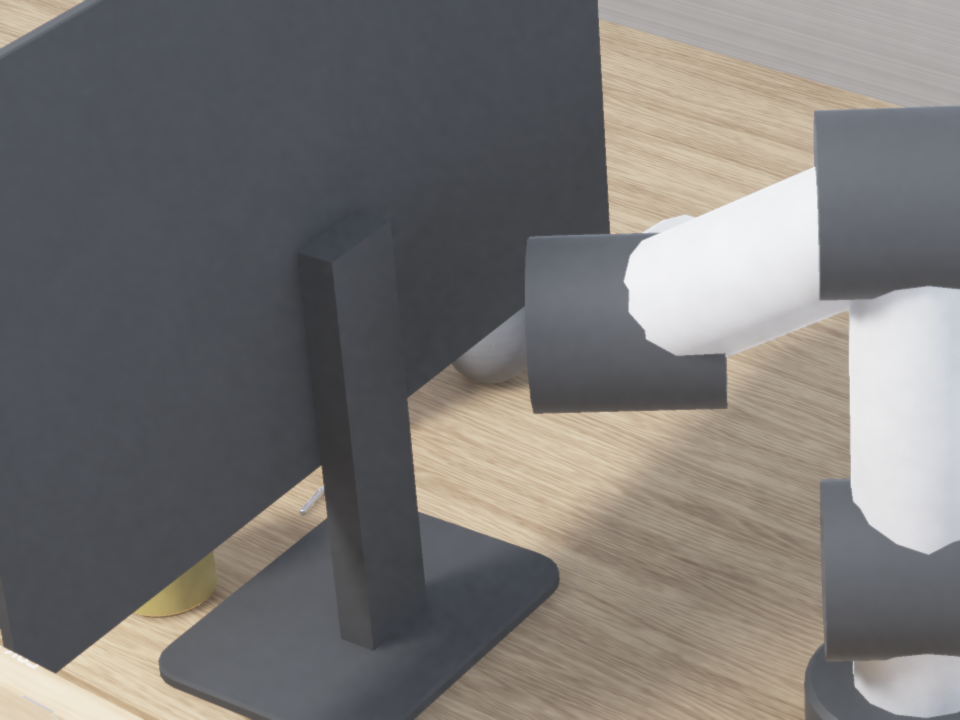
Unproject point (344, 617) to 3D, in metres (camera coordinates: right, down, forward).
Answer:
(-0.082, 0.156, 1.875)

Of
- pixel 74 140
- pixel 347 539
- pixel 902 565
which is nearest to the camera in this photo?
pixel 74 140

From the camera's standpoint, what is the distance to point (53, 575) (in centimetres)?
164.3

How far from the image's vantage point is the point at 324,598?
192.5 centimetres

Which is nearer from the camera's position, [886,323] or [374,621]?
[886,323]

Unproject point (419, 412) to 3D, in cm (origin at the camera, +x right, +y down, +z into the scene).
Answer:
(-4.1, 3.6, 212.2)

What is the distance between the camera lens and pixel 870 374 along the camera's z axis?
5.436 ft

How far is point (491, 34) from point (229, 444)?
0.31m

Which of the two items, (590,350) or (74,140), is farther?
(590,350)

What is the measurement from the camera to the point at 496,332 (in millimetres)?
2105

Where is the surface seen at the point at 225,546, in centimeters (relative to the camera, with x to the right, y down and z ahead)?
(-16.4, 12.0, 199.9)

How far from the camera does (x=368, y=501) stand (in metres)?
1.83

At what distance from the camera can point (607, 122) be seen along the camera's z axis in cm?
247.6

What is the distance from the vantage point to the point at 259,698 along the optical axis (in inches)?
72.50

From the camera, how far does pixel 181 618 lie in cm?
193.4

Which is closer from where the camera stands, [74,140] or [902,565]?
[74,140]

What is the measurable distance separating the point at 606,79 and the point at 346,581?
2.612 ft

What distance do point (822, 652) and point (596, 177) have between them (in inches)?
14.63

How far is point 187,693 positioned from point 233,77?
408mm

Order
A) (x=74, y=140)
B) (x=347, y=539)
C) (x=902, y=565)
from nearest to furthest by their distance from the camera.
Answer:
(x=74, y=140) < (x=902, y=565) < (x=347, y=539)

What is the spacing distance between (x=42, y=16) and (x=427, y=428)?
0.80 meters

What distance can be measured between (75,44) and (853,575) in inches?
20.08

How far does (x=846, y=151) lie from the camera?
1.60 meters
